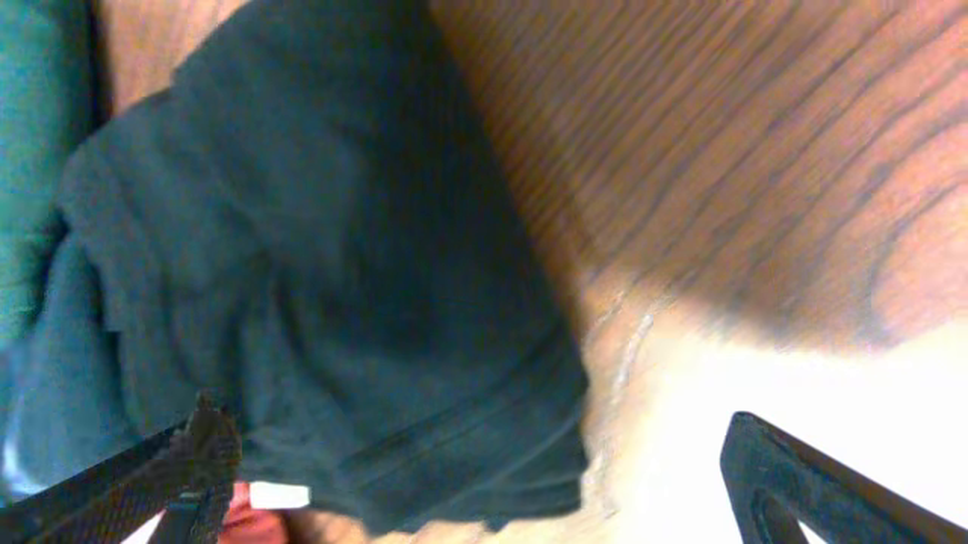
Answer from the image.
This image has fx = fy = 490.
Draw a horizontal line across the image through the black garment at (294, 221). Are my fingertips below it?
yes
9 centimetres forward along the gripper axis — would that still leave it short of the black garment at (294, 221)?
no
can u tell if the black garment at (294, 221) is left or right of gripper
left
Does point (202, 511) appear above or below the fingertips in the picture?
below
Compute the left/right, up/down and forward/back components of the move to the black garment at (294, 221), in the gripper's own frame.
left: 4.7 centimetres / up: 3.1 centimetres / forward: 4.6 centimetres
